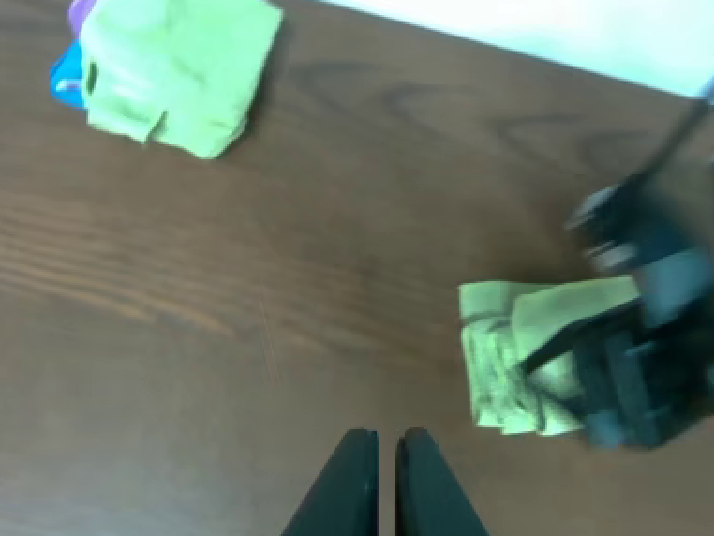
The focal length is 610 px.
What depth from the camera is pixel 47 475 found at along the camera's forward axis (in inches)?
16.26

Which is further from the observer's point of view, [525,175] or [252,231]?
[525,175]

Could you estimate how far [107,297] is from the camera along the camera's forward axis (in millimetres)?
462

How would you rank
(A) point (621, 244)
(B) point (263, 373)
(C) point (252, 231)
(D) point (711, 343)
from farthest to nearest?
(C) point (252, 231) > (B) point (263, 373) > (A) point (621, 244) > (D) point (711, 343)

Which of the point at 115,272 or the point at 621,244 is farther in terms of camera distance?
the point at 115,272

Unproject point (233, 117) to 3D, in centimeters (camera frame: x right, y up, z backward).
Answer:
(-9.6, 11.7, -47.3)

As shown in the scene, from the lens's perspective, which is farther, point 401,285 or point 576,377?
point 401,285

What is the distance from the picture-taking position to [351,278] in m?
0.50

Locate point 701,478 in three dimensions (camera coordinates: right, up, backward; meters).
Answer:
(0.288, -0.176, -0.499)

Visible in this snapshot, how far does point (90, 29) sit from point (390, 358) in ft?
1.09

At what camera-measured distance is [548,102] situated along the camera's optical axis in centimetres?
61.5

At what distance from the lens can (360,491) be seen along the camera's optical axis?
0.07m

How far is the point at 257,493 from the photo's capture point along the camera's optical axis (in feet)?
1.42

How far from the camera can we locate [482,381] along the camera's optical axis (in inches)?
19.15

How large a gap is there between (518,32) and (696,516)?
0.48m

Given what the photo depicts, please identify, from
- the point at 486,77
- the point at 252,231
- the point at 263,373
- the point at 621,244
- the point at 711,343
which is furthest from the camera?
the point at 486,77

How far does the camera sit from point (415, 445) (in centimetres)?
8.6

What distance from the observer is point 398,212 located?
535 millimetres

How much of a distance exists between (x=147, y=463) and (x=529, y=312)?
30.5cm

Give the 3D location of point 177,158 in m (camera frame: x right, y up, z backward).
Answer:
(-0.150, 0.092, -0.513)

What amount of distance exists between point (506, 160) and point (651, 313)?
0.982 ft

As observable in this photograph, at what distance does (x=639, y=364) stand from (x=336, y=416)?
0.23 meters

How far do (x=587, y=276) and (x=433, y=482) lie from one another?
515mm
